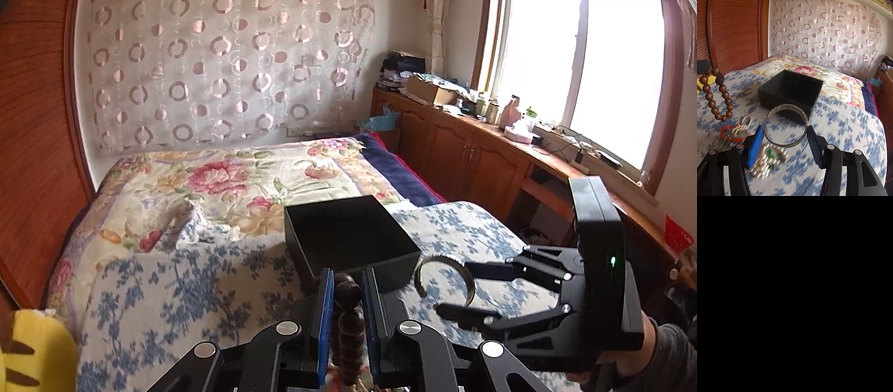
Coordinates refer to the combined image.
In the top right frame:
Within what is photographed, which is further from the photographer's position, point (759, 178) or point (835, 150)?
point (759, 178)

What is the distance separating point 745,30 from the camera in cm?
80.7

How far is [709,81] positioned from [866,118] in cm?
84.6

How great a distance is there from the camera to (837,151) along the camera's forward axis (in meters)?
0.069

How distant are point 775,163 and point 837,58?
2.037 m

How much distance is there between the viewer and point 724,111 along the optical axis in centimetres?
21.4

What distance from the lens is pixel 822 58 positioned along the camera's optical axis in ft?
6.073

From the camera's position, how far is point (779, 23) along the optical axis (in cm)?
166.1

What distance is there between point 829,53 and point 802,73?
3.564 feet

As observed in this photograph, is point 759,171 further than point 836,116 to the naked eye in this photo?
No

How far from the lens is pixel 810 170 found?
0.138 metres

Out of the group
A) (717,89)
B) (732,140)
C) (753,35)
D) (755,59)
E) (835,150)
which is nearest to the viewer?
(835,150)

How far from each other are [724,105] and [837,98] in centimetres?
78.3

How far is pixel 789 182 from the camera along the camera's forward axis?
0.117 m

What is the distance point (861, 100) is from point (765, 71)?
3.328 ft

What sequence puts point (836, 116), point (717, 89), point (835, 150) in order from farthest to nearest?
point (717, 89) → point (836, 116) → point (835, 150)

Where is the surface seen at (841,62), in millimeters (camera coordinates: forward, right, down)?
(1736, 953, -728)

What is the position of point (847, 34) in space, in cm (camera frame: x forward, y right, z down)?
(135.5, 100.9, -119.5)

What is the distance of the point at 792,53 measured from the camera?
2019 millimetres

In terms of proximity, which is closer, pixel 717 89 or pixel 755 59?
pixel 717 89

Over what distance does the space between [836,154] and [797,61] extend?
1.386 metres

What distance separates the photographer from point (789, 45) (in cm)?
192.0

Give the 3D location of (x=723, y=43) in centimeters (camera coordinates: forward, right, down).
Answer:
(63.8, -65.9, -54.5)
